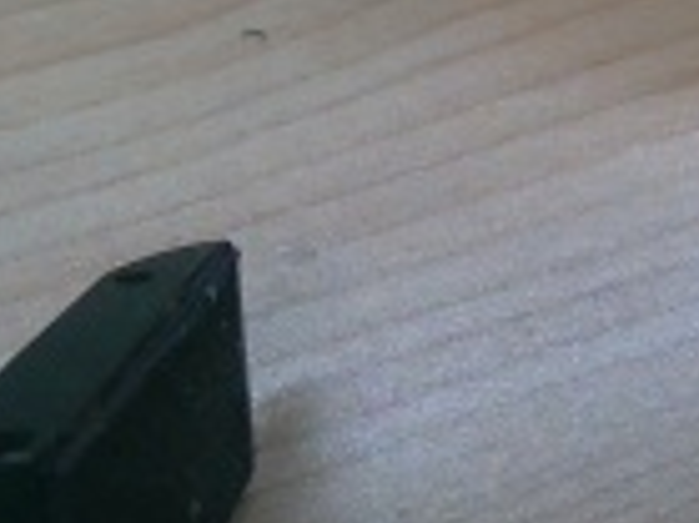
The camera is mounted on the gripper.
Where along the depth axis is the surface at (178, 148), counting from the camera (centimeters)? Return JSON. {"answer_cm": 12.5}
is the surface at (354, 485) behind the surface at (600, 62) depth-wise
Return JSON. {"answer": false}
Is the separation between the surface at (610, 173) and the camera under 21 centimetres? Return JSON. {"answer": true}
